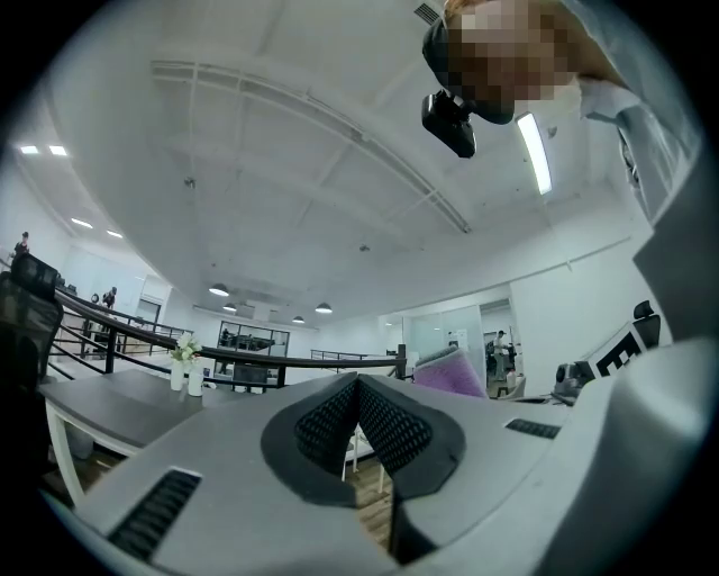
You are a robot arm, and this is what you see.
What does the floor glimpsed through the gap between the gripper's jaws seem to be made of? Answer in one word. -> Wood
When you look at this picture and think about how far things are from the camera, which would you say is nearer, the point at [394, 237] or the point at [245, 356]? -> The point at [245, 356]
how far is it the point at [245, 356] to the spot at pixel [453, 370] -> About 1.39 m
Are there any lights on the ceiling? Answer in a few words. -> Yes, there are several.
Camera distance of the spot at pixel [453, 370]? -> About 0.14 m
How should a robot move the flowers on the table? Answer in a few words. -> Grip the vase gently, keeping it upright.
